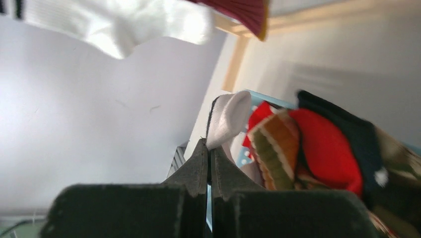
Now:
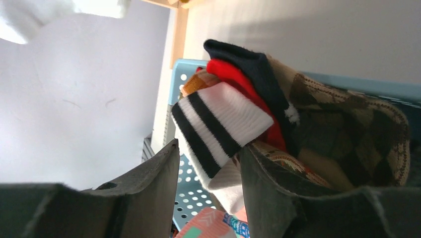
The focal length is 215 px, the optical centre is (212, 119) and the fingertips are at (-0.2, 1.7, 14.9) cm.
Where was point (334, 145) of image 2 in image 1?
[409, 207]
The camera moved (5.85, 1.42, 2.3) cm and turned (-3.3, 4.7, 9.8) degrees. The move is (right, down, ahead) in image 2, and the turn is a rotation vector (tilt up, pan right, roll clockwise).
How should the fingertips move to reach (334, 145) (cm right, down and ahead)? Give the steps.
In image 1: (409, 207)
Lens distortion: small
With the camera's turn undone = (409, 207) rotated by (3.3, -4.7, -9.8) degrees = (386, 157)
Shift in x = 386 - 334 = 52 px
Pixels from centre = 386 - 212 = 174 px
Depth = (focal length · move right - pixels from centre · move ahead) / shift = (215 · 5.85 - 174 · 2.3) / 52 = (1257.75 - 400.2) / 52 = 857.55 / 52 = 16.5 cm
Right of the camera = (x - centre x) · depth / focal length = (334 - 212) · 16.5 / 215 = 9.4 cm
Down from the camera = (y - centre y) · depth / focal length = (145 - 119) · 16.5 / 215 = 2.0 cm
From the fingertips = (right, down, depth) - fingertips = (9.4, 2.0, 16.5) - (-0.2, 1.7, 14.9) = (9.6, 0.3, 1.6) cm
Would the fingertips close on that exact spot? no
